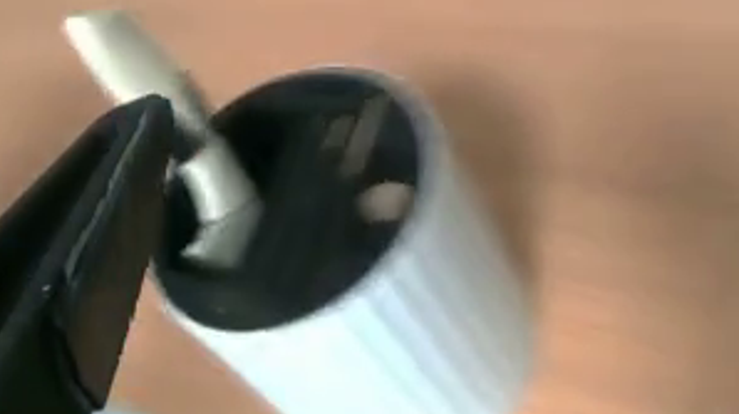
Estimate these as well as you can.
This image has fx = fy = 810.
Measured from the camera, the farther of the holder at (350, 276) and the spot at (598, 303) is the spot at (598, 303).
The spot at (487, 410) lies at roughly 48 centimetres from the camera.
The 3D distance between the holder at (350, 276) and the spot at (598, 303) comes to 23 centimetres.
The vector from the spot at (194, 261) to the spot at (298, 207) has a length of 6 centimetres.
